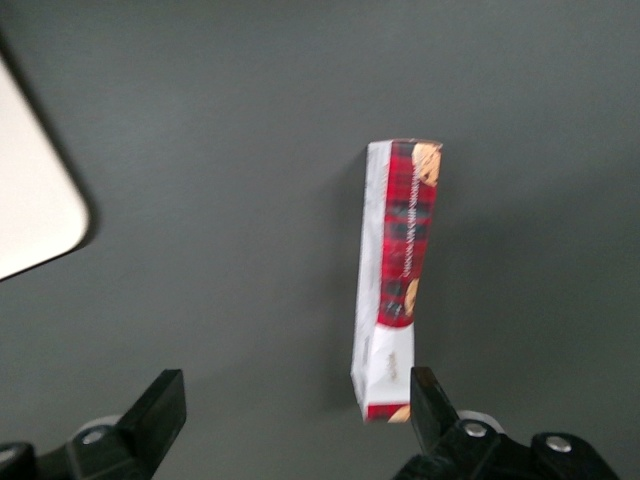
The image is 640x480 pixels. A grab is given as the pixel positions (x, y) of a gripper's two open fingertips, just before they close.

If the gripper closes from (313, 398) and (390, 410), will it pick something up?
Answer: No

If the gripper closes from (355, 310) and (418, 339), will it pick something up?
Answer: Yes

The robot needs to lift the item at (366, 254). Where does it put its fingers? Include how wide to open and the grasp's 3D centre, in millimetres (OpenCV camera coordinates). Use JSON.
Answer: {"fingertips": [[347, 276], [434, 276]], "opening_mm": 76, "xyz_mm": [58, 26, 326]}

